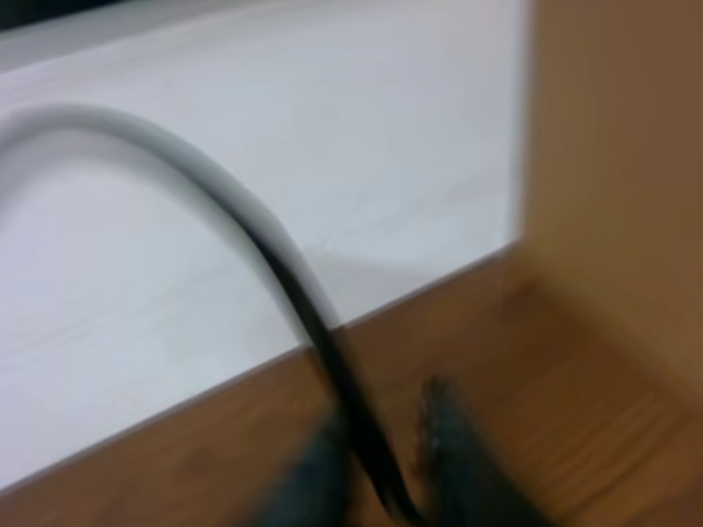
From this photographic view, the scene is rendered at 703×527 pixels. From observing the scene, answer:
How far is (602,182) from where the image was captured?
457 mm

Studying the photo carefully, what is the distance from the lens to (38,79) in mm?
339

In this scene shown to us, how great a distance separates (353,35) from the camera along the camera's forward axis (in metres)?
0.41

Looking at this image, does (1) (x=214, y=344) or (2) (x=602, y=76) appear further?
(1) (x=214, y=344)

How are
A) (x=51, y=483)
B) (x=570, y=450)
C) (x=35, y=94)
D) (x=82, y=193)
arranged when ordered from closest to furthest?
(x=35, y=94) < (x=82, y=193) < (x=570, y=450) < (x=51, y=483)

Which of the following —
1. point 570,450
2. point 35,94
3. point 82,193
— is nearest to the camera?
point 35,94

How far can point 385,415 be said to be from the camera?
0.50m

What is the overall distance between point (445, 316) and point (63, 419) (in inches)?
16.65

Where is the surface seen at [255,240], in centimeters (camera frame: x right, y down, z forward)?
(-9.4, -2.2, 47.7)

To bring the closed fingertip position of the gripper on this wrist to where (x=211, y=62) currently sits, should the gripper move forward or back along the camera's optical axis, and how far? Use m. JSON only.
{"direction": "forward", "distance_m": 0.281}

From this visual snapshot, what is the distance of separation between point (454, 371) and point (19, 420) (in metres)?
0.43

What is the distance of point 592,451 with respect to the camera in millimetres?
428

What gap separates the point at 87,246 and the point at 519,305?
464 millimetres

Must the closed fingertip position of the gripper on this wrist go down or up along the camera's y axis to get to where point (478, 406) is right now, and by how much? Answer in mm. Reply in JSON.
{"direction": "down", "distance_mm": 114}

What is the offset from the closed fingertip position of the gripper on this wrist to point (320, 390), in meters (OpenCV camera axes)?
(-0.040, 0.108, 0.445)

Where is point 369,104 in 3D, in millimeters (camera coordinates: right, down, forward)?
(18, -151, 451)

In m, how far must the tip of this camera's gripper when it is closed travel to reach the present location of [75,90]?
0.36

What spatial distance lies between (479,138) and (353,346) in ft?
0.94

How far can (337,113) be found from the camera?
1.450 feet

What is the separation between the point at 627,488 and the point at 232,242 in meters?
0.42

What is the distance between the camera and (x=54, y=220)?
0.39m

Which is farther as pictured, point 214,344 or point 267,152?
point 214,344

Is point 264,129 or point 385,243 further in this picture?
point 385,243

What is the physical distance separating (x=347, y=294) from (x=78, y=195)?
29.4cm

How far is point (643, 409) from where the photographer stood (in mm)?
448

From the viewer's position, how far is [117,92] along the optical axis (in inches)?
14.24

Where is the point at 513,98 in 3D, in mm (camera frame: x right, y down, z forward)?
(180, -183, 515)
